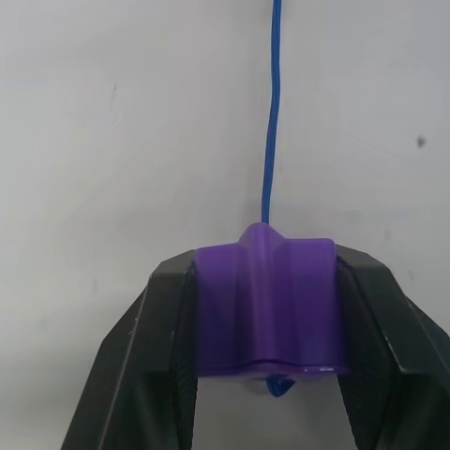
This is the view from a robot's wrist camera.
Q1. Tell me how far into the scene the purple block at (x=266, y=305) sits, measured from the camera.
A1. 0.073m

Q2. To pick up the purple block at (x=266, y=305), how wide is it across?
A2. 0.029m

